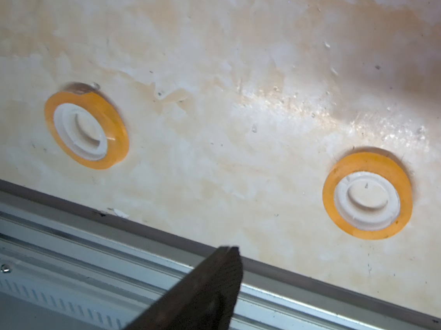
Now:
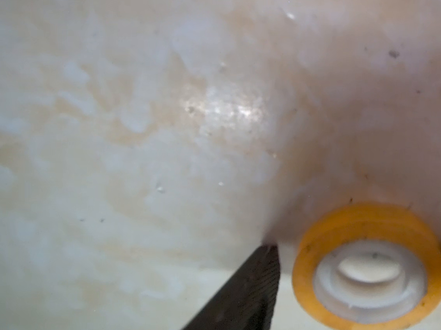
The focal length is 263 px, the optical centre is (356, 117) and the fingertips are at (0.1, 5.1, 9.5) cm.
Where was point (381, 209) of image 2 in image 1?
[373, 155]
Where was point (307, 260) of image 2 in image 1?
[332, 179]
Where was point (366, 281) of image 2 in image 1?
[362, 203]
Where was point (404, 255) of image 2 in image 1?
[387, 188]
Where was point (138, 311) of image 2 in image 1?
[229, 205]
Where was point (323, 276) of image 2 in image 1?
[339, 193]
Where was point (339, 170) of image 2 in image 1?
[347, 128]
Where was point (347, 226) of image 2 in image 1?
[356, 162]
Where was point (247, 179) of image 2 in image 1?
[298, 129]
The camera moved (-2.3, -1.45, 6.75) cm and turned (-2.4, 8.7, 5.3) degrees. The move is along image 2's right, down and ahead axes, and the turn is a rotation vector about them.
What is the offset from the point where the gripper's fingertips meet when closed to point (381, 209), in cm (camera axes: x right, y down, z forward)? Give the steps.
Same point in image 1: (373, 155)
Lens distortion: small
With the camera's turn undone = (373, 155) rotated by (2.4, -8.7, -5.3) degrees = (336, 144)
Shift in y = 144 - 209 = -65 px
Pixels from centre = 144 - 117 = 27 px
Depth = (focal length * move down - pixels from centre * move ahead) / shift = (263 * (-1.45) - 27 * 6.75) / (-65) = (-381.35 - 182.25) / (-65) = -563.6 / (-65) = 8.7 cm
Right of the camera ≈ 0.9 cm
Down from the camera ≈ 2.9 cm
From the fingertips = (right, down, depth) - fingertips = (0.9, 2.9, 8.7) - (0.1, 5.1, 9.5) = (0.8, -2.2, -0.8) cm
Would closing now pinch that exact spot? no
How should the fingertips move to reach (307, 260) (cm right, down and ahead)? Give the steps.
Same point in image 1: (332, 179)
Lens distortion: small
With the camera's turn undone = (332, 179) rotated by (2.4, -8.7, -5.3) degrees = (297, 173)
Shift in y = 173 - 260 = -87 px
Pixels from centre = 173 - 117 = 56 px
Depth = (focal length * move down - pixels from centre * move ahead) / shift = (263 * (-1.45) - 56 * 6.75) / (-87) = (-381.35 - 378) / (-87) = -759.35 / (-87) = 8.7 cm
Right of the camera ≈ -1.6 cm
Down from the camera ≈ 4.5 cm
From the fingertips = (right, down, depth) - fingertips = (-1.6, 4.5, 8.7) - (0.1, 5.1, 9.5) = (-1.7, -0.6, -0.8) cm
Would closing now pinch that exact spot? yes
